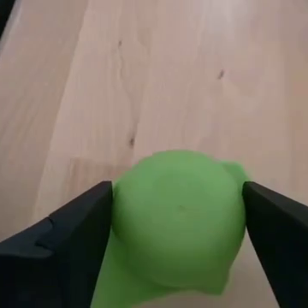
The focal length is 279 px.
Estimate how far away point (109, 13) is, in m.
0.189
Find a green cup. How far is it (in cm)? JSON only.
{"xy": [177, 217], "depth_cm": 9.3}
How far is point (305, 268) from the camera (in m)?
0.069
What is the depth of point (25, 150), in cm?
15.4
